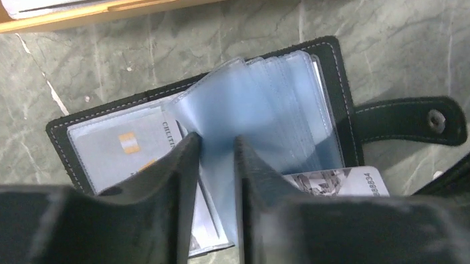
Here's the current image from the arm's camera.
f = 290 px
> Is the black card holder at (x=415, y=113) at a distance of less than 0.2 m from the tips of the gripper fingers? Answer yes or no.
yes
